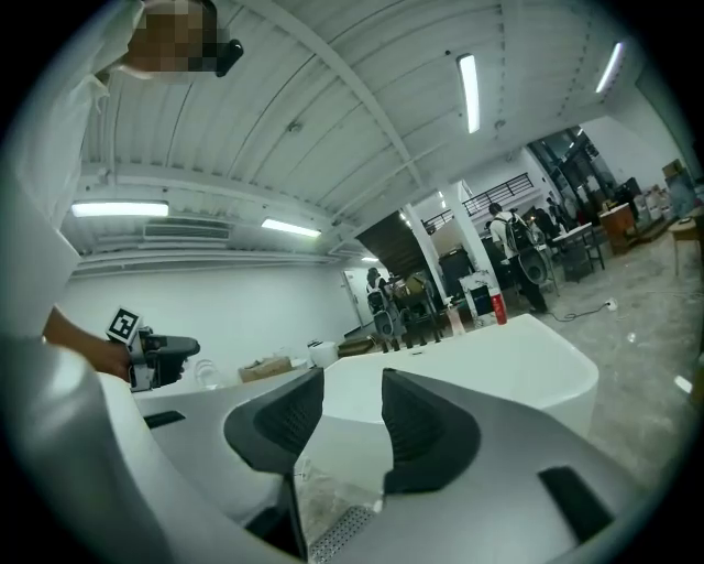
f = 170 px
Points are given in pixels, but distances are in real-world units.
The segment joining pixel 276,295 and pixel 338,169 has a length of 2.67 m.
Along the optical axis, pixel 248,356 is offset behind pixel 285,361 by 0.33 m.
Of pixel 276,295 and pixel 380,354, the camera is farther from pixel 276,295.
